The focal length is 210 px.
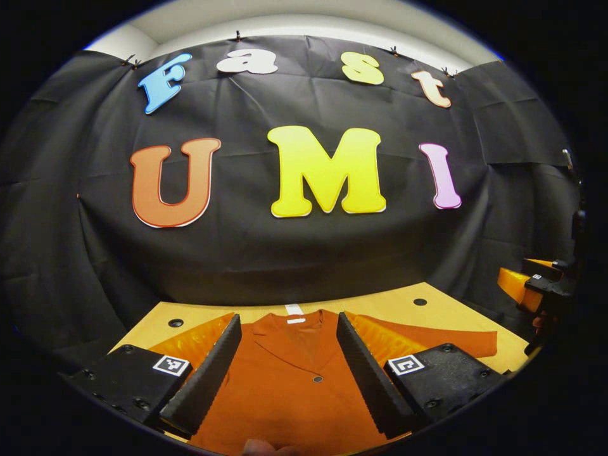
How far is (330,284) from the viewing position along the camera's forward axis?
1.852 ft

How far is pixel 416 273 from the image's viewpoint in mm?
573

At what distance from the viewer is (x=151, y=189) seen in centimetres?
45.3

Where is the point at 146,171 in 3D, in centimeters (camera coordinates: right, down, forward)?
(-46.2, -19.6, 44.4)

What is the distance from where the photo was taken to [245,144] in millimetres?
500

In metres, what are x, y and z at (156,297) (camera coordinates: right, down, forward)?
(-0.493, 0.265, 0.512)

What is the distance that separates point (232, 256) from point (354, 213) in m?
0.355

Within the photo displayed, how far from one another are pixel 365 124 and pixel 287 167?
0.299 meters

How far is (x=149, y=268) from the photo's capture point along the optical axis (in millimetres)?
486

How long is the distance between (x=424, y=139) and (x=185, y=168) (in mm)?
771

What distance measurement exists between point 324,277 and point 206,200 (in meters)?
0.404

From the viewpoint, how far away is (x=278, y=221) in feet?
1.690

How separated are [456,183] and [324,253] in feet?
1.757

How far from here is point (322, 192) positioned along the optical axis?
0.518m

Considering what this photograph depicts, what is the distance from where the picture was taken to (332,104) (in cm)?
52.4

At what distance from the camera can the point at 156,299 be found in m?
0.513

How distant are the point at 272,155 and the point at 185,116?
13.09 inches

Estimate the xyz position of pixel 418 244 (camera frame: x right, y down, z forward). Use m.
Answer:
(0.364, 0.055, 0.565)
